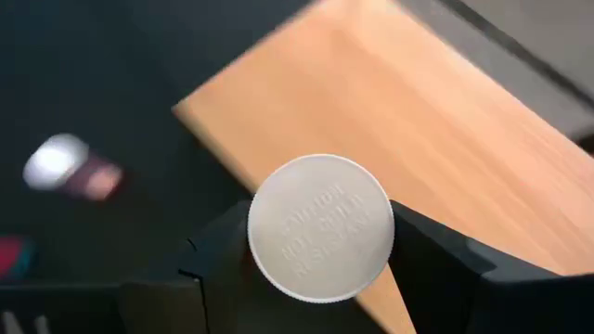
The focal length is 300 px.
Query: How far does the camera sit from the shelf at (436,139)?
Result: About 22.0 centimeters
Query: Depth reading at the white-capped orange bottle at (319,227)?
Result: About 9.1 centimeters
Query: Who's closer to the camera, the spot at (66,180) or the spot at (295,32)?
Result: The spot at (66,180)
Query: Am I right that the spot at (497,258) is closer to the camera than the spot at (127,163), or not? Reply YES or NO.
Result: YES
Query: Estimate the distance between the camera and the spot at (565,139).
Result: About 22.2 centimeters
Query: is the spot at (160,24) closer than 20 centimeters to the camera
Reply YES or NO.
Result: NO
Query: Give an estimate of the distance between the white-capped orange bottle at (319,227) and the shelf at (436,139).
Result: About 16.5 centimeters
